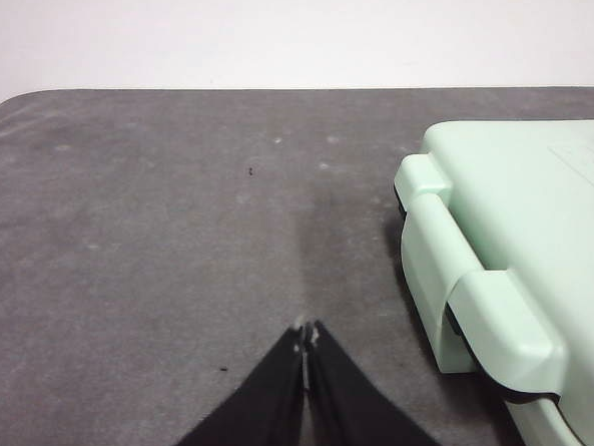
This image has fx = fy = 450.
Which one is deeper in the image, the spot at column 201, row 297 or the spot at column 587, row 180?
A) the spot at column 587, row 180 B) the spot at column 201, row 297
B
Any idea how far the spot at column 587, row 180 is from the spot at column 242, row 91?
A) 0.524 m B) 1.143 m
A
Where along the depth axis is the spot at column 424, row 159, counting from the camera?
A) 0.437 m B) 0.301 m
B
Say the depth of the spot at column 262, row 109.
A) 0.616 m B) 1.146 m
A
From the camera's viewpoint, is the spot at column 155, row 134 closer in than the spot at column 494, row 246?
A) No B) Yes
A
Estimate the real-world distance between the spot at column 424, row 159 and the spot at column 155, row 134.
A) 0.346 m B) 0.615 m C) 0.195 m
A
